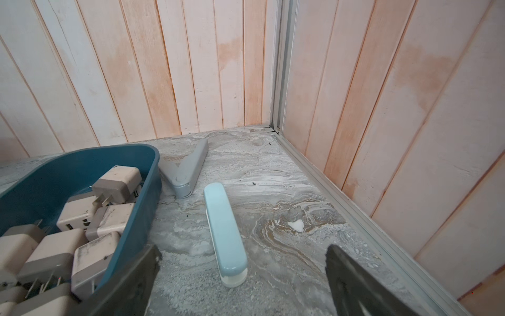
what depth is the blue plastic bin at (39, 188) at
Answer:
23.3 cm
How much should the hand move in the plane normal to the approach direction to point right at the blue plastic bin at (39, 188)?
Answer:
27.2 cm to the left and 5.1 cm down
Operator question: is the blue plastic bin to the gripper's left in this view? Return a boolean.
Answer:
true
